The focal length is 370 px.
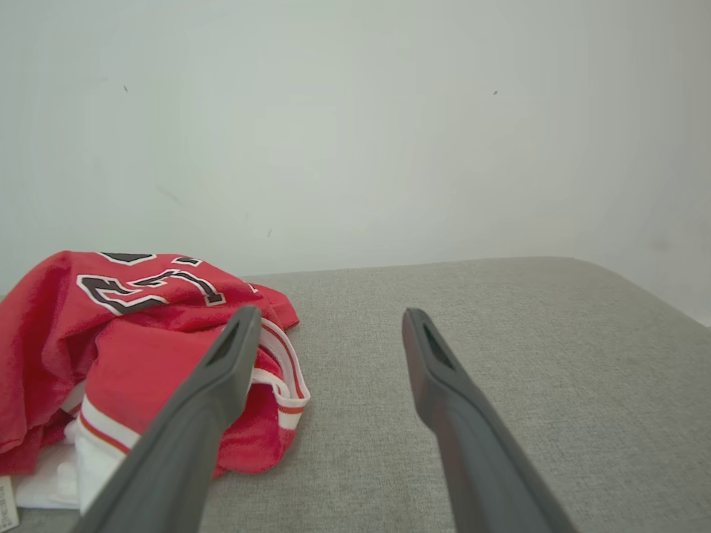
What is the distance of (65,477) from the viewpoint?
0.181 meters

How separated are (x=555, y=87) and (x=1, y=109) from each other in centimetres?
83.7

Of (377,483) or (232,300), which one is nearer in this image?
(377,483)

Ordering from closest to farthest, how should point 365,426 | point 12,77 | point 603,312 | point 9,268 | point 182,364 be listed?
point 182,364 → point 365,426 → point 603,312 → point 12,77 → point 9,268

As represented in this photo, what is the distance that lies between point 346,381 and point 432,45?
48.0 centimetres

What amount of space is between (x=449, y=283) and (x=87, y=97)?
576mm

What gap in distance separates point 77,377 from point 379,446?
0.175 m

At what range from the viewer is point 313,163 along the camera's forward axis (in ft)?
1.873

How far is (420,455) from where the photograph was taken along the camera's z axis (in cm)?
20.5

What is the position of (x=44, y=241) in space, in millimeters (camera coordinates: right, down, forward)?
(-546, -44, 596)

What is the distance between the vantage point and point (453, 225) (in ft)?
2.077

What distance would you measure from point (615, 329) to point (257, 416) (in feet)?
0.984

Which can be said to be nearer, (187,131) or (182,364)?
(182,364)

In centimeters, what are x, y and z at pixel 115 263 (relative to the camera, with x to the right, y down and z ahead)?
(-14.6, -0.2, 21.1)

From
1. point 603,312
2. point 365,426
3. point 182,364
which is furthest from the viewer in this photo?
point 603,312

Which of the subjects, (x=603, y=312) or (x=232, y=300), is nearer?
(x=232, y=300)

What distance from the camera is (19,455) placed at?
17.3cm

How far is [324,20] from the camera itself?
487mm

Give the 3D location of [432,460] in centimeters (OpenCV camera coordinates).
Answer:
(4.2, 10.7, 20.2)

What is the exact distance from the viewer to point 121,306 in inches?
7.29

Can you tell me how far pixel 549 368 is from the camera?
0.881ft

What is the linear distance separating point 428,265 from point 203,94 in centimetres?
40.5

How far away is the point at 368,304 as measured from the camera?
34.9 centimetres
